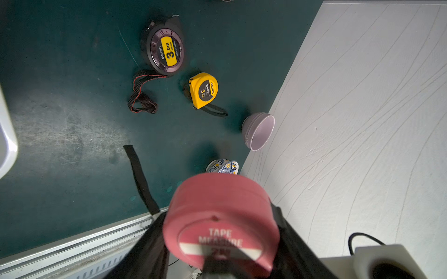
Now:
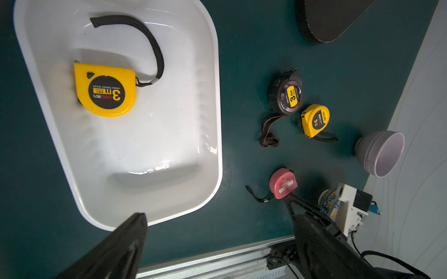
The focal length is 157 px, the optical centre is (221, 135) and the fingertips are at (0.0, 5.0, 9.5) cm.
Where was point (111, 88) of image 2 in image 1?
out of view
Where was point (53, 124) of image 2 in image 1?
out of view
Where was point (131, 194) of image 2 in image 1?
out of view
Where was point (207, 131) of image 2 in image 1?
out of view
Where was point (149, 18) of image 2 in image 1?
out of view
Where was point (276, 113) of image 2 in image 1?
[152, 71]
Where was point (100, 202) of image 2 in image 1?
out of view
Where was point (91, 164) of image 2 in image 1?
out of view
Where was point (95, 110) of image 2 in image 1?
out of view
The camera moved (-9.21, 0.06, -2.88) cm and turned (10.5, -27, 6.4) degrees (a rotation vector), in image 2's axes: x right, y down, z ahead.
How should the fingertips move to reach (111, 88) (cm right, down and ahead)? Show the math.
Match in image 1: out of view, so can't triangulate
Estimated depth ≈ 17.8 cm
Right of the camera ≈ -12.5 cm
Down from the camera ≈ -5.0 cm
From the fingertips = (right, down, depth) - fingertips = (-12.5, -5.0, 17.8) - (0.0, 5.0, 9.5) = (-12.5, -10.0, 8.3) cm
Would the fingertips close on that exact spot? no
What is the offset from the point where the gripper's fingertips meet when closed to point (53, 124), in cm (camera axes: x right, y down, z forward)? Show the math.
Match in image 1: out of view, so can't triangulate
Estimated depth ≈ 14.0 cm
Right of the camera = (x - centre x) · depth / focal length = (53 - 221) · 14.0 / 157 = -15.0 cm
Down from the camera = (y - centre y) · depth / focal length = (124 - 135) · 14.0 / 157 = -1.0 cm
From the fingertips = (right, down, depth) - fingertips = (-15.0, -1.0, 14.0) - (0.0, 5.0, 9.5) = (-15.0, -6.0, 4.5) cm
Would the fingertips close on that exact spot? no
